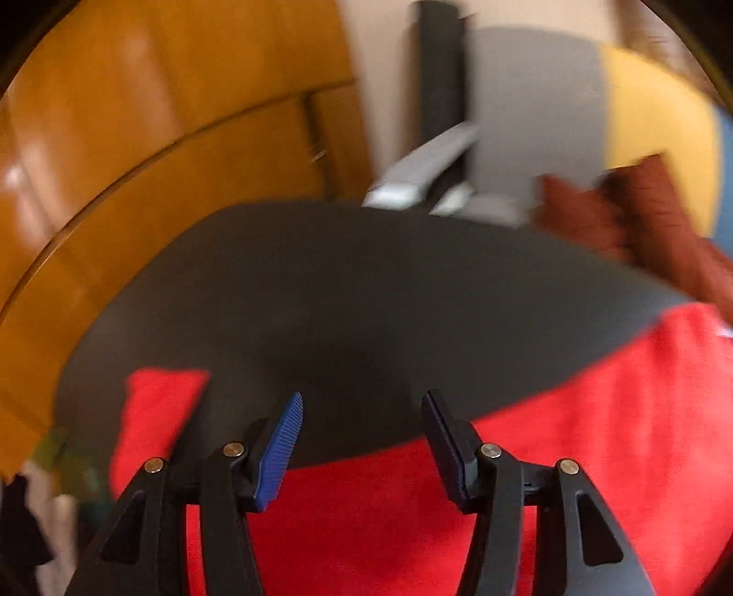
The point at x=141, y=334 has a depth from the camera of 26 cm.
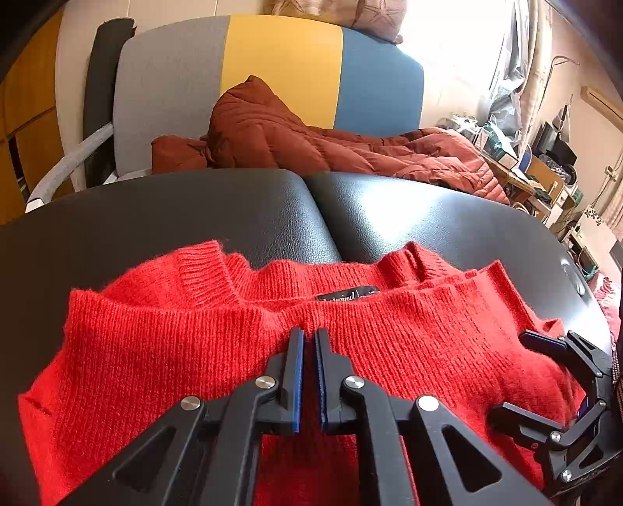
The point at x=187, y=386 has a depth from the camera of 9 cm.
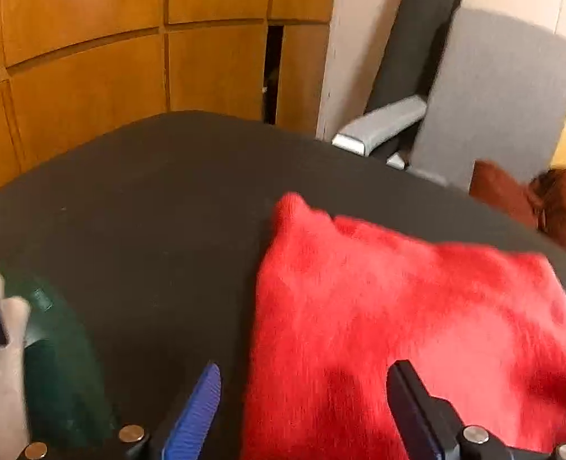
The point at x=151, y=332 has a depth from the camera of 22 cm.
